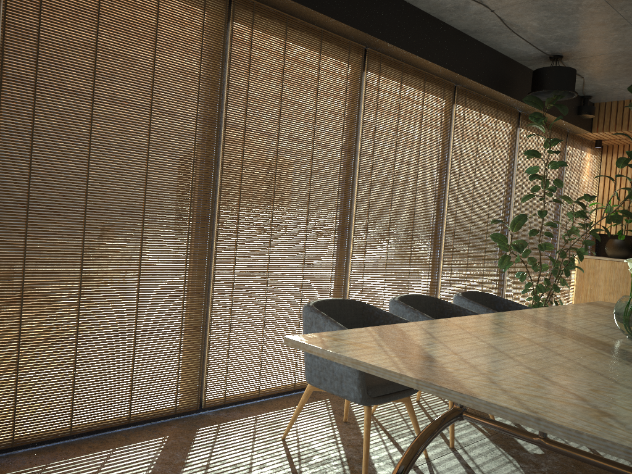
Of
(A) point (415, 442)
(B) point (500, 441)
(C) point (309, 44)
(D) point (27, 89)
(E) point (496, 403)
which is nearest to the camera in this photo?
(E) point (496, 403)

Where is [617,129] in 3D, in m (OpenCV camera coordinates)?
(4.22, -1.50, 7.67)

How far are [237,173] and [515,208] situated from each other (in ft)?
14.2

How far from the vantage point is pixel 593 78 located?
6744 mm

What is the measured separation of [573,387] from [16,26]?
327cm

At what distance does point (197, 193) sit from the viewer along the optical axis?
386 centimetres

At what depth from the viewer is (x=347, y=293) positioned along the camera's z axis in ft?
16.5

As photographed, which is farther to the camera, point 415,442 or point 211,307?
point 211,307

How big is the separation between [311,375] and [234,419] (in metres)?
0.84

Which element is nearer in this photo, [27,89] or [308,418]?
[27,89]

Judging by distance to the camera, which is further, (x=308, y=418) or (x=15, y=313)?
(x=308, y=418)

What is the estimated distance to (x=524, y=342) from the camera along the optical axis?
2823 mm

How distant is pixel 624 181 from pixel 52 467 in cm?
870

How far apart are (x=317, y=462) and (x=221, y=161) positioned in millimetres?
2145

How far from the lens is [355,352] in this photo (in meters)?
2.32

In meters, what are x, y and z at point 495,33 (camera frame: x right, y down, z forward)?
(1.80, -2.04, 5.48)

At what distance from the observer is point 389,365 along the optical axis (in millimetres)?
2150

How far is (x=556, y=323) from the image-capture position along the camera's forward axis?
356 cm

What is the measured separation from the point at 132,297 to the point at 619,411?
2.84 meters

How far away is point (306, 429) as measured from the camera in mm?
3872

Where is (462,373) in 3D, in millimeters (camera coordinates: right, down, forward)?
(566, 525, 2113)

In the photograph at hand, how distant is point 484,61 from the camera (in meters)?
5.84

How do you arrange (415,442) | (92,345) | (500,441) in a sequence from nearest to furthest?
(415,442) → (92,345) → (500,441)
